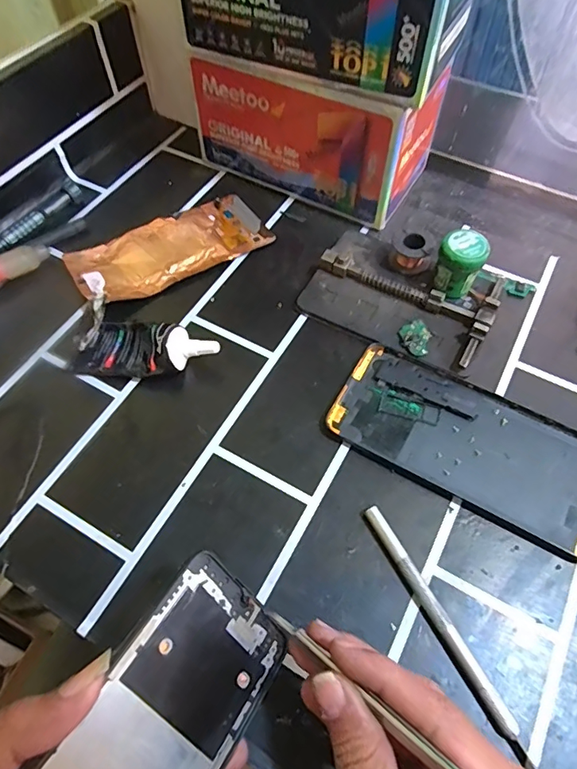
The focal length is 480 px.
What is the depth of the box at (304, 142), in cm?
39.0
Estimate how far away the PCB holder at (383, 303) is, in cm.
34.0
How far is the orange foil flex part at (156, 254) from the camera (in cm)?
37.3
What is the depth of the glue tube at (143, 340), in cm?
31.1
